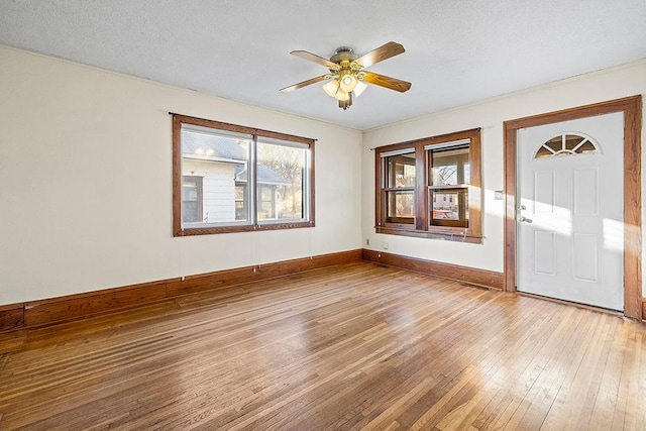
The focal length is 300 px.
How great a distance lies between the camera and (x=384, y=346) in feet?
8.24

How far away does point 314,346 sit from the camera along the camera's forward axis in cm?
252

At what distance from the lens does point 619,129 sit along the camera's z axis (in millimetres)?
3256

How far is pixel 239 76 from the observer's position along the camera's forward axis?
3.51m

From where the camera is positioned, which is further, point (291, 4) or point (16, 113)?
point (16, 113)

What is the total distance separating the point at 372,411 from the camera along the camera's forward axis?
174cm

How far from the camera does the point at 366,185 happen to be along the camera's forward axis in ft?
20.1

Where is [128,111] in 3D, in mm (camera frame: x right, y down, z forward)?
(-2277, -1218, 3500)

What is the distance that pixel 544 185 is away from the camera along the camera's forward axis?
3.79 meters

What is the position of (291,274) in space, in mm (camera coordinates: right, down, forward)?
(-536, 988, 5039)

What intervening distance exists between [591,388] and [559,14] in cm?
273

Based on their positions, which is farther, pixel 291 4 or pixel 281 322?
pixel 281 322

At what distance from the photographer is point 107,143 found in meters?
3.37

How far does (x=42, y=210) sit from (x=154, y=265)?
1.23 m

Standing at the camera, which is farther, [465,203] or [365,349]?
[465,203]

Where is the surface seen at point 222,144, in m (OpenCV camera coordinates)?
(-1.47, -1.03, 4.38)

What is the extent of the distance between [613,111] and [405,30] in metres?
2.61

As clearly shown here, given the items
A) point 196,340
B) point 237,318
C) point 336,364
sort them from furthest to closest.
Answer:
point 237,318
point 196,340
point 336,364

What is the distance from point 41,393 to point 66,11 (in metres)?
2.77

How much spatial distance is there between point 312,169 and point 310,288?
218 centimetres

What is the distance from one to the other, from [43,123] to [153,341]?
2.46 meters

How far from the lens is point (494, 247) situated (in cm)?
428

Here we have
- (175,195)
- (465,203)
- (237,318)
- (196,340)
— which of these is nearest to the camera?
(196,340)
